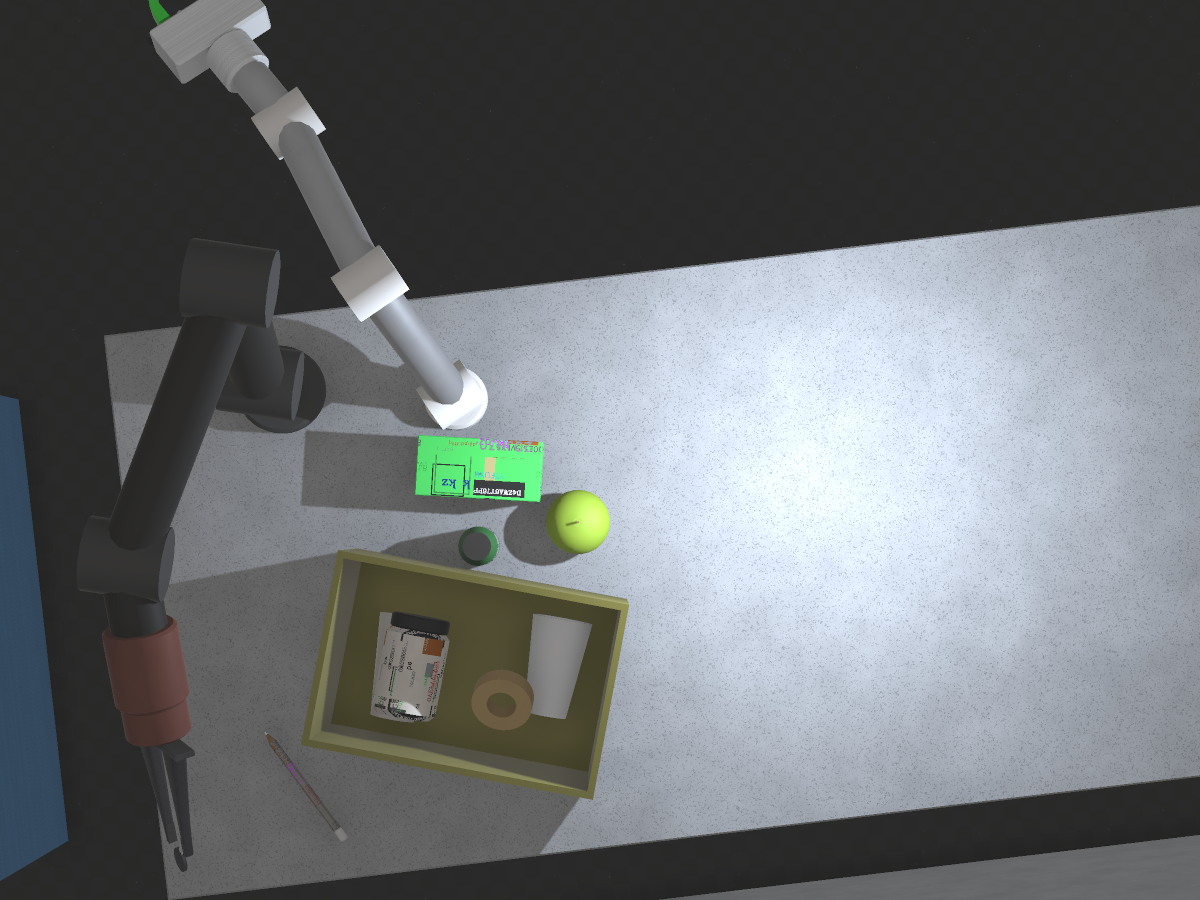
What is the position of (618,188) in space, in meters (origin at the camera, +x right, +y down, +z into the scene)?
(0.027, -0.380, 3.822)

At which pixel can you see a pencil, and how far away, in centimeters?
[306,788], 286.3 centimeters

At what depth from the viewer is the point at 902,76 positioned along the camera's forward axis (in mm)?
3827

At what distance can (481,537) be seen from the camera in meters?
2.79

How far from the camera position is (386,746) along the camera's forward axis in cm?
273.1

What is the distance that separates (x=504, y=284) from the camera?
3818mm

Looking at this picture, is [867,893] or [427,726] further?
[867,893]

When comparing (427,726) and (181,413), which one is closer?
(181,413)

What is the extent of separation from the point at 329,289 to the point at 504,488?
109.0cm

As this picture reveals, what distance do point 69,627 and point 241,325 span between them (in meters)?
1.52

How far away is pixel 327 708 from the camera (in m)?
2.80

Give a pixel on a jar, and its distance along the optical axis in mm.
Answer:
[411,667], 2740 mm

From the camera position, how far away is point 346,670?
2873 millimetres

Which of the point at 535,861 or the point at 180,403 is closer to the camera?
the point at 180,403

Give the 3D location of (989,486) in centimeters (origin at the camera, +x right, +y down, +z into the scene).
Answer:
(42.7, 4.0, 288.2)

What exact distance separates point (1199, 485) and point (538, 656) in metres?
0.75

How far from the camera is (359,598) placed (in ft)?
9.43

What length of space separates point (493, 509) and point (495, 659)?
6.46 inches

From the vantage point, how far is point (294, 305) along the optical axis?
381.7cm
